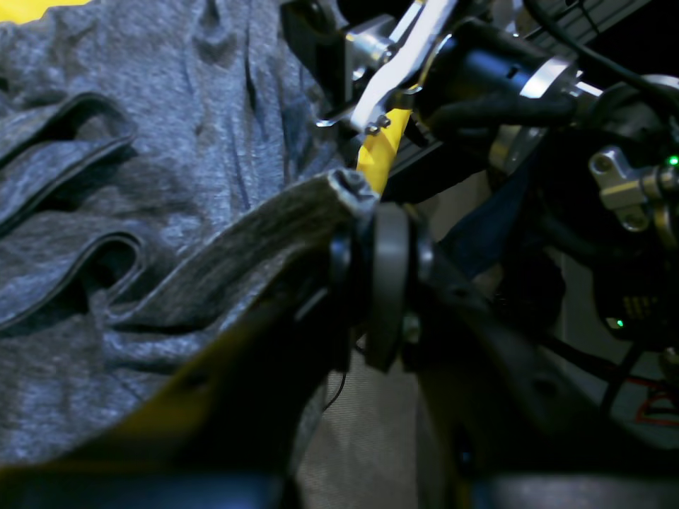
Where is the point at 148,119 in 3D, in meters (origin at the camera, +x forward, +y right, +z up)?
(0.211, -0.098, 0.070)

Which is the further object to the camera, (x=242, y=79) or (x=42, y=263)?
(x=242, y=79)

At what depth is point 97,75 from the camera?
0.655 ft

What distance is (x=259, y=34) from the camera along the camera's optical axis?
272 millimetres

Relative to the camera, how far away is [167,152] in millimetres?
211

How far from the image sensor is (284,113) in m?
0.264

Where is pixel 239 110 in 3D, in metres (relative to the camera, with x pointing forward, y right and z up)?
(0.242, -0.060, 0.087)

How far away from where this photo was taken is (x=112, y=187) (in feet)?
0.630

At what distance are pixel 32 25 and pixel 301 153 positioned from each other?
0.141 m

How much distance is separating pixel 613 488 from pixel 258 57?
0.287 m

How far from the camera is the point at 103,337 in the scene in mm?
179

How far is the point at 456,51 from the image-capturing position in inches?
7.01

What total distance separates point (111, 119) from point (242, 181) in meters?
0.066

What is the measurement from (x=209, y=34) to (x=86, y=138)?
0.108 meters

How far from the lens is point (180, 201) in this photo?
8.13 inches

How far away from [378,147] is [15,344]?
26.9 cm

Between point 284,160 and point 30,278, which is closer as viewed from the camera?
point 30,278

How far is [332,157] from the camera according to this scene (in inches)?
10.98

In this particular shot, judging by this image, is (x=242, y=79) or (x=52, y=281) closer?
(x=52, y=281)

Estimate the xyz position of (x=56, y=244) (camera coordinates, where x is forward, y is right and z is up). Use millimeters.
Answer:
(169, -115, 4)
